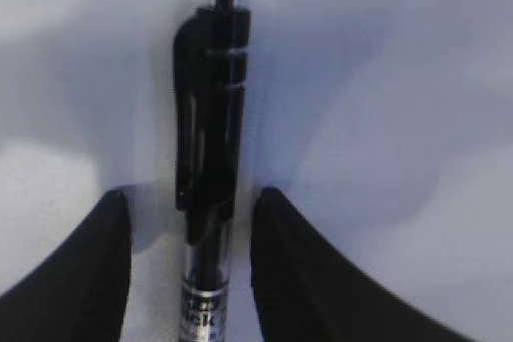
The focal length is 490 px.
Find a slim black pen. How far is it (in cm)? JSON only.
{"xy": [210, 58], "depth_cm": 10.3}
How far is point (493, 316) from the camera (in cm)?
13.4
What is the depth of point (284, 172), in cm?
12.2
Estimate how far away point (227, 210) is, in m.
0.11
